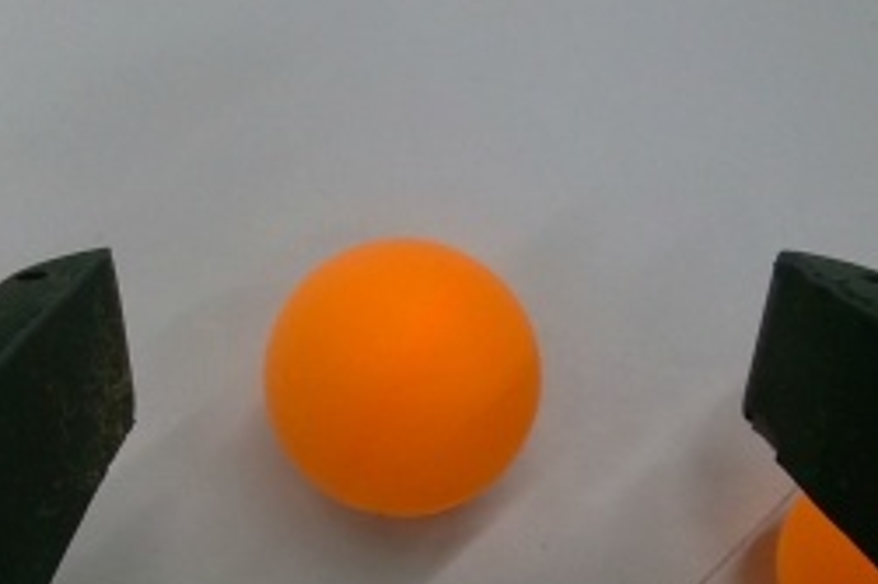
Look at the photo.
Ignore everything else; how wide is the orange ball at <404, 361>?
Options: 0.7 in | 1.4 in
1.4 in

the depth at the orange ball at <404, 361>?
Options: 6.1 in | 3.8 in
3.8 in

